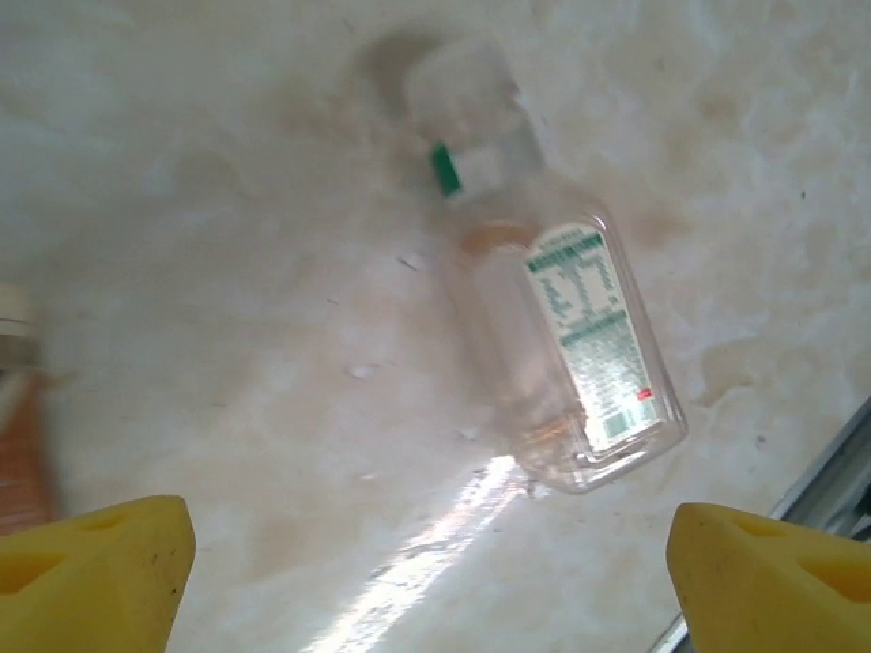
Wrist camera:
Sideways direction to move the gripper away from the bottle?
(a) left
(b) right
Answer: (a) left
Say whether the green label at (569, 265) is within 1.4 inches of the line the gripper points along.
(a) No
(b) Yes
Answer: (a) No
